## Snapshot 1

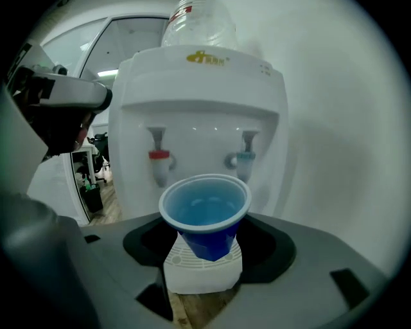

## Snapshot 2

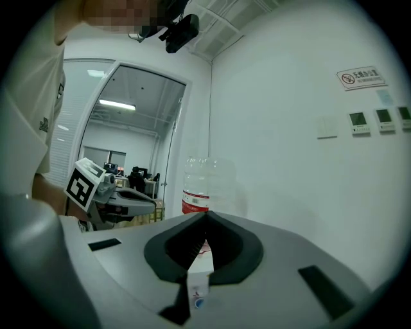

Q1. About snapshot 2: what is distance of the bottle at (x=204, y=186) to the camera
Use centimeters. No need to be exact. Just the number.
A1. 35

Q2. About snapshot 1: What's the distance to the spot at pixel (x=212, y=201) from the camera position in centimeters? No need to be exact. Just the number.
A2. 10

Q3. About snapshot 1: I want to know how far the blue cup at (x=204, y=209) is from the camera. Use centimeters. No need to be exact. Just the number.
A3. 10

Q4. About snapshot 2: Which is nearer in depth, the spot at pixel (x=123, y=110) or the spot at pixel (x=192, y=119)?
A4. spot at pixel (x=192, y=119)

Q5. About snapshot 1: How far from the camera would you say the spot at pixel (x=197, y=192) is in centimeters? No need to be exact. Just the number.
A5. 10

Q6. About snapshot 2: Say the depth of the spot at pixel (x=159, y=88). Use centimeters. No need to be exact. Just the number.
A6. 219

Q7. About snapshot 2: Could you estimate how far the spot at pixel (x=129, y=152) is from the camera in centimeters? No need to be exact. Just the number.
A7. 329

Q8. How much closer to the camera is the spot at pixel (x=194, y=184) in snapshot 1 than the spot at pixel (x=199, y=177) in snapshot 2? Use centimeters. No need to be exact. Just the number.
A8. 26

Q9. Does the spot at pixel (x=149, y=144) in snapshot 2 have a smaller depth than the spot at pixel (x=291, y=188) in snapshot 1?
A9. No.

